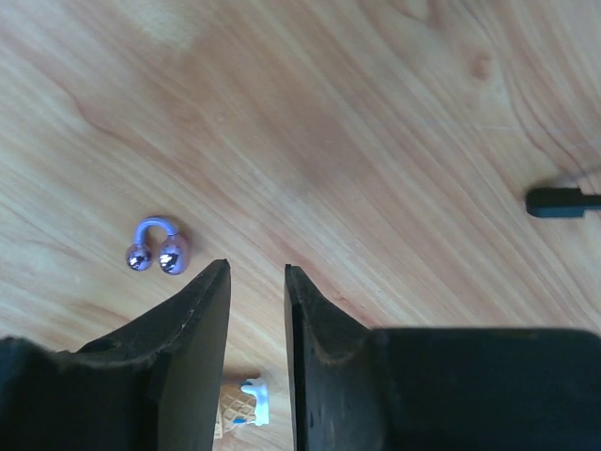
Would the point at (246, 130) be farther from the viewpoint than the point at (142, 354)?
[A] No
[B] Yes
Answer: [B] Yes
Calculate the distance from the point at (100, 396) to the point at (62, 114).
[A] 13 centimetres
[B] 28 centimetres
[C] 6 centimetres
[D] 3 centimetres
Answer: [A] 13 centimetres
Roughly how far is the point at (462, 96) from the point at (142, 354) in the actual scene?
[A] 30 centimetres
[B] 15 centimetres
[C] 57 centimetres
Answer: [B] 15 centimetres
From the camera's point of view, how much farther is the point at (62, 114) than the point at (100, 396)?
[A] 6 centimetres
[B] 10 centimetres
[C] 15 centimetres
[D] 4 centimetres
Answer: [B] 10 centimetres
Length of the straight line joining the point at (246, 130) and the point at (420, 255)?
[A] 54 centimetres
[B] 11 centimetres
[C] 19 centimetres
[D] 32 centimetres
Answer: [B] 11 centimetres
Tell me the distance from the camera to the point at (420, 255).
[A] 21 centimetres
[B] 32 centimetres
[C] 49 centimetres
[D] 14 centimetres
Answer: [A] 21 centimetres
